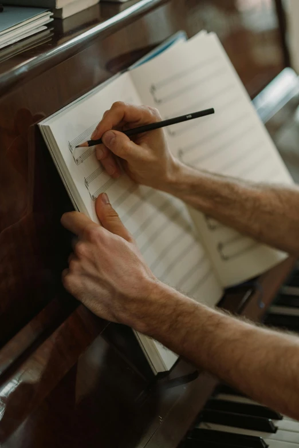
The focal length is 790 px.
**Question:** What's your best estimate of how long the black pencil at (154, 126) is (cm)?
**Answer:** roughly 15.8cm

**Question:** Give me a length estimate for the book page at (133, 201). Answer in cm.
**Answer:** roughly 27.2cm

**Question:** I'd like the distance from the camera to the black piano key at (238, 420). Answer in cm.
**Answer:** roughly 90.8cm

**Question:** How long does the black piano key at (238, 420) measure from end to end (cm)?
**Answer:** roughly 8.9cm

